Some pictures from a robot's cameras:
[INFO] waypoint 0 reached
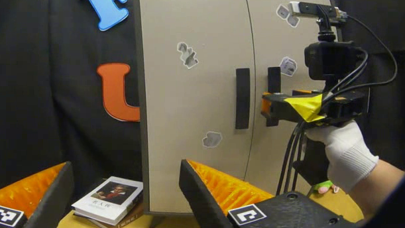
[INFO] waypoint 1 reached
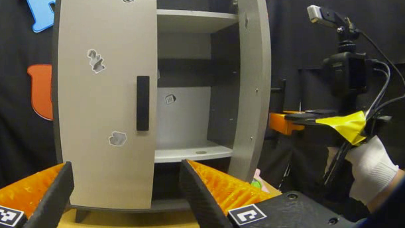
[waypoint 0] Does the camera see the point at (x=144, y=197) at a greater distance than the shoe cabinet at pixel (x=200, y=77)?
yep
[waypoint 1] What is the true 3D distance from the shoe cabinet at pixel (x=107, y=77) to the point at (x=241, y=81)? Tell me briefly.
It comes to 344 millimetres.
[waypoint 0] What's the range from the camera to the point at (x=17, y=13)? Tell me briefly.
490 millimetres, roughly.
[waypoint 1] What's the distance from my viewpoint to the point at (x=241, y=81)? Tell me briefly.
That's 552 millimetres.
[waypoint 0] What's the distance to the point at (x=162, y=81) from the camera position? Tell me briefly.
The point at (x=162, y=81) sits about 451 millimetres away.
